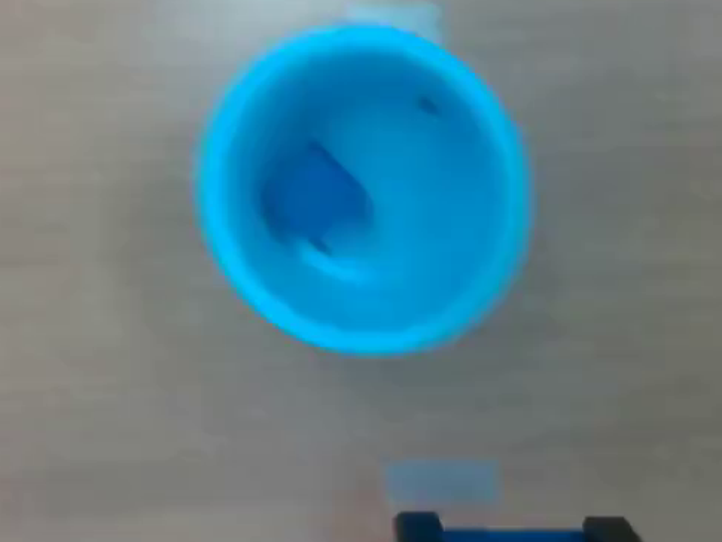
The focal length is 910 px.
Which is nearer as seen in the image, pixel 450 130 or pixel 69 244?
pixel 450 130

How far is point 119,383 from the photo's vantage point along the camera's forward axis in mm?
373

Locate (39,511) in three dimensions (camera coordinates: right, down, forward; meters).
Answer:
(-0.137, 0.102, 0.387)

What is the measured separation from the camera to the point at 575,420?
359 millimetres

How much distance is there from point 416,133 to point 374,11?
0.048 meters

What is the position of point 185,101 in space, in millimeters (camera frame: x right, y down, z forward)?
(-68, -66, 350)

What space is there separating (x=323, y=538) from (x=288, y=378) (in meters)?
0.069

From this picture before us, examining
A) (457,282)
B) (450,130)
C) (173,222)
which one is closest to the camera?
(457,282)

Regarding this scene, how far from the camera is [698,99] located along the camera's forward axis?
333 mm

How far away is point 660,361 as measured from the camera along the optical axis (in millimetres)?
352

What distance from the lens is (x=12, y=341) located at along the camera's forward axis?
1.228 ft

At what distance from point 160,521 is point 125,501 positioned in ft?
0.055

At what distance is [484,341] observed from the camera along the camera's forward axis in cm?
35.7

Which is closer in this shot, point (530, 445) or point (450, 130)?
point (450, 130)

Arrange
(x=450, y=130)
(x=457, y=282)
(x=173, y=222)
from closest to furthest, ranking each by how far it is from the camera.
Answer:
(x=457, y=282)
(x=450, y=130)
(x=173, y=222)

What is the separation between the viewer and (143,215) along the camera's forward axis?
35.9 centimetres

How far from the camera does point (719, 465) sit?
1.172 ft

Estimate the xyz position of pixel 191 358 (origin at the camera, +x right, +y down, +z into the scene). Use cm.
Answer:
(-6.9, 3.5, 36.9)

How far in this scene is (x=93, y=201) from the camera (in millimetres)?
360

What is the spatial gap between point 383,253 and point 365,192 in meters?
0.027

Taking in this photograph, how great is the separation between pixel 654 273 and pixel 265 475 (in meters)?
0.173

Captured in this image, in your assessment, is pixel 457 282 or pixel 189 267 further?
pixel 189 267

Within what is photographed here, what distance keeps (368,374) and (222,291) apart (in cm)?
6.7
